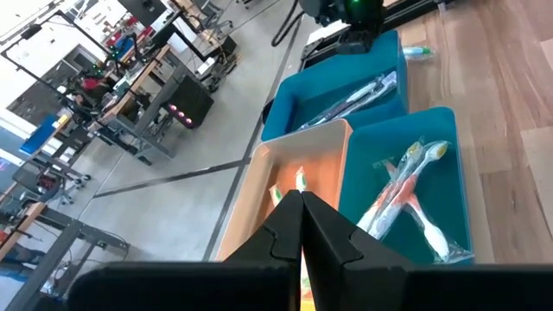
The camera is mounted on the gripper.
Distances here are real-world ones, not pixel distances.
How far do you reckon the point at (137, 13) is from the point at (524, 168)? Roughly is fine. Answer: about 4.22 metres
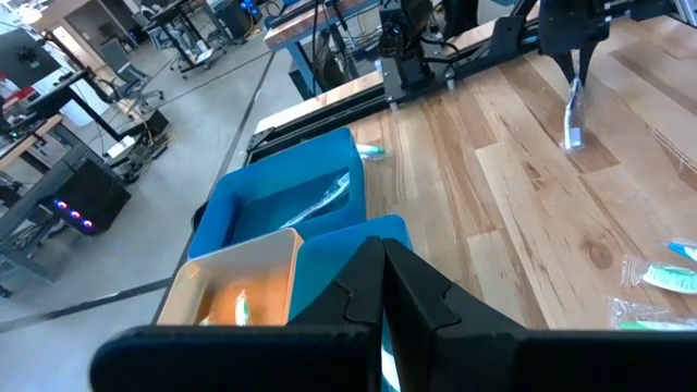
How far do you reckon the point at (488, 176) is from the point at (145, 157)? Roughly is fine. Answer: about 4.24 metres
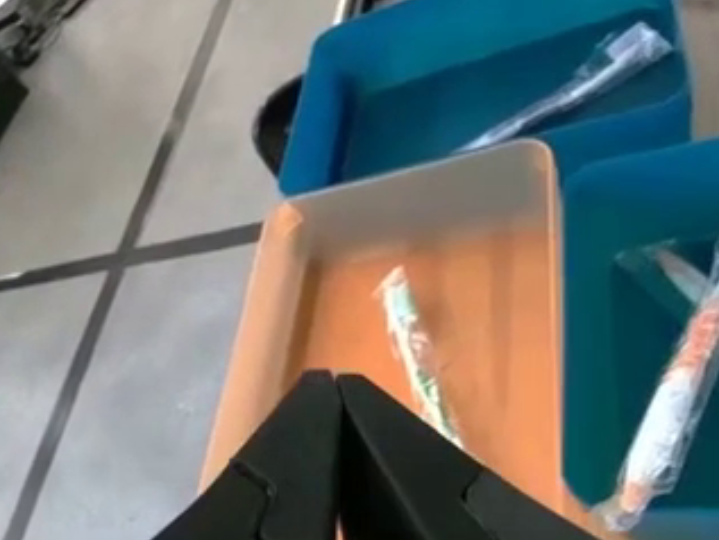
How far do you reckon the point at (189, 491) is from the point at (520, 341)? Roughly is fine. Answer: about 1.31 metres
